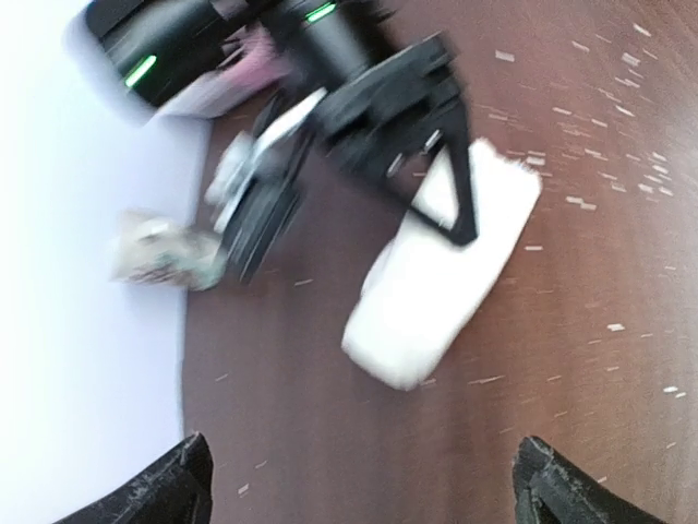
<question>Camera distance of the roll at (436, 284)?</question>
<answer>Roughly 191 millimeters</answer>
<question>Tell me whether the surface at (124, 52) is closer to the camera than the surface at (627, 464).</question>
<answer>Yes</answer>
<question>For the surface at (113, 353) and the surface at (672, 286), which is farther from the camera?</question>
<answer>The surface at (113, 353)</answer>
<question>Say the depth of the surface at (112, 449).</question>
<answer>Roughly 390 millimeters</answer>
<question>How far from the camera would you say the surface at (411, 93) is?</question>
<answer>Roughly 140 millimeters</answer>
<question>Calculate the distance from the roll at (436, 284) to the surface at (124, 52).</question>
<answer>Roughly 191 millimeters</answer>
